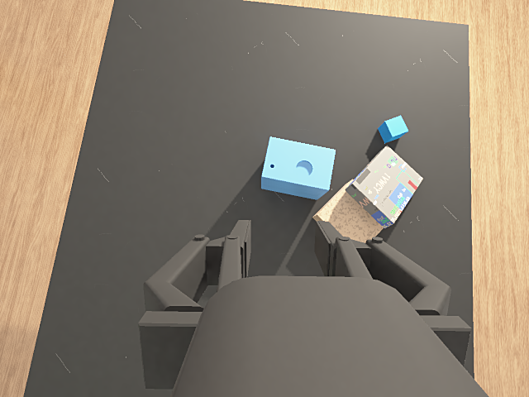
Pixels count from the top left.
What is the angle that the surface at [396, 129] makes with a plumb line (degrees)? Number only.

89

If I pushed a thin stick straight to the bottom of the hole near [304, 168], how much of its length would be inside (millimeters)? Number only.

4

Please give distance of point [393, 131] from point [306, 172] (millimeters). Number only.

163

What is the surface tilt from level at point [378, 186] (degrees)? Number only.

25

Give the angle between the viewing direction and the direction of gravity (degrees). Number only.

10

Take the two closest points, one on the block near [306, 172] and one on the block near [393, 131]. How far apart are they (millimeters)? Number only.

105

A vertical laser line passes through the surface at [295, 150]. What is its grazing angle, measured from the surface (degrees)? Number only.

90

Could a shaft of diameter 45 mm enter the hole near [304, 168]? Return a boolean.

False

